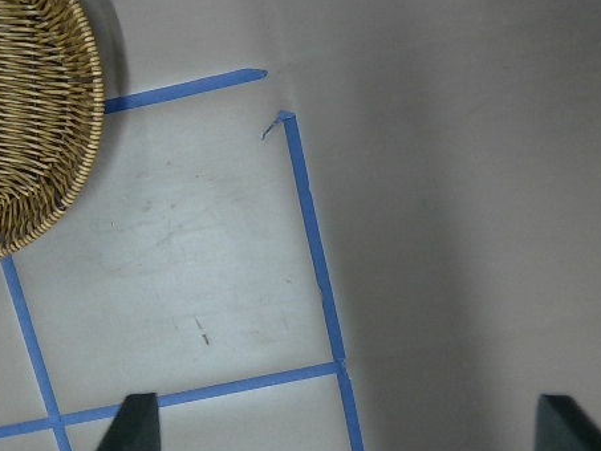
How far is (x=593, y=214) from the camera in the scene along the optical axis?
1.506 feet

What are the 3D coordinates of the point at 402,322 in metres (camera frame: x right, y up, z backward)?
(0.078, -0.074, -0.475)

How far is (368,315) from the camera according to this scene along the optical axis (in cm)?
47.3

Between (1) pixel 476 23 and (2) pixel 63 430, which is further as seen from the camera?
(2) pixel 63 430

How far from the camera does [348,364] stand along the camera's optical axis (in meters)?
0.48

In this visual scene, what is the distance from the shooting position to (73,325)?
0.47 metres

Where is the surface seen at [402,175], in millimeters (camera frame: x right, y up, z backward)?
(74, 36, -449)

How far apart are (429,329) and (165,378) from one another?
207mm

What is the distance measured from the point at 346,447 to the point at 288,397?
6.3cm

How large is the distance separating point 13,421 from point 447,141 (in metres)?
0.40

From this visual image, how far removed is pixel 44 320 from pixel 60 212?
0.348ft

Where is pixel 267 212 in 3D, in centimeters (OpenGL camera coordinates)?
(-2.4, 0.9, -45.5)

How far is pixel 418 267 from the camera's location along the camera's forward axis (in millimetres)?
465

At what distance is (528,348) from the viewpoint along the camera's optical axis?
0.48m

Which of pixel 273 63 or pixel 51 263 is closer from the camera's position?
pixel 273 63

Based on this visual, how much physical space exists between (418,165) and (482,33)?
100 millimetres

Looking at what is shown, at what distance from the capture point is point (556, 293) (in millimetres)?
472

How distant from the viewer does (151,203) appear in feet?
1.49

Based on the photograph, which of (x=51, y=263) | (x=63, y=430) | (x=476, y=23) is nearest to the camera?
(x=476, y=23)

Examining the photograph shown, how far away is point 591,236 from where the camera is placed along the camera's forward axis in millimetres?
463

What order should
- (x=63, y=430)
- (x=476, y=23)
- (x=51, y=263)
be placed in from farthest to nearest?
(x=63, y=430)
(x=51, y=263)
(x=476, y=23)

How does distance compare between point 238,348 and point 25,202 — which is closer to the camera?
point 25,202

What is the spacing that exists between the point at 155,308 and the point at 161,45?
0.19m
